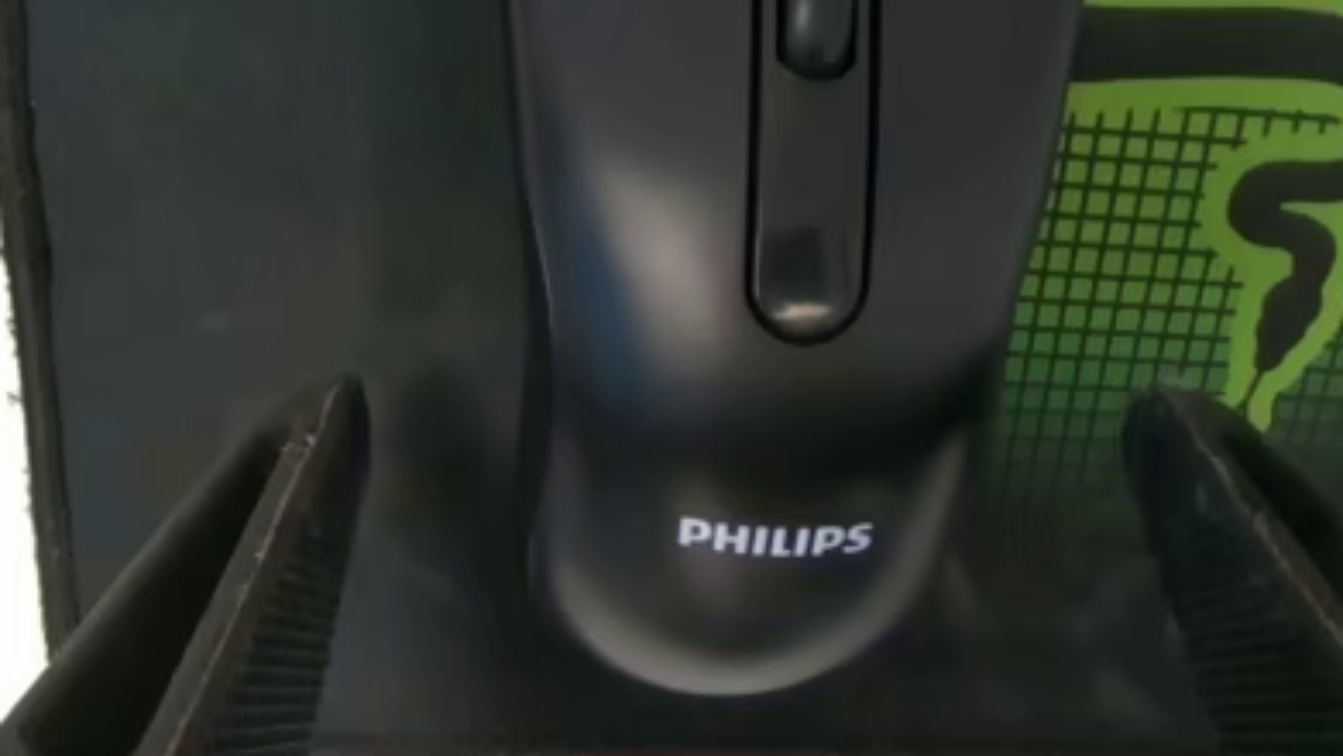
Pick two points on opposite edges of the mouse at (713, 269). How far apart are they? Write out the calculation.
Physical size ≈ 4.7 cm
Opposite edges: (534, 269), (1025, 269)
Size in pixels = 1025 − 534 = 491 px
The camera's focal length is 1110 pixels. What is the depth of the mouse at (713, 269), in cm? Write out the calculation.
Depth = focal length × physical size / size in pixels = 1110 × 4.7 / 491 = 10.6 cm
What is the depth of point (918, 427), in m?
0.108
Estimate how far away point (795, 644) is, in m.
0.120
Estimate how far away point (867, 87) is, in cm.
9.5
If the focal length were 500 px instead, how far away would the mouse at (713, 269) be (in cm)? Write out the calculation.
Depth = focal length × physical size / size in pixels = 500 × 4.7 / 491 = 4.8 cm
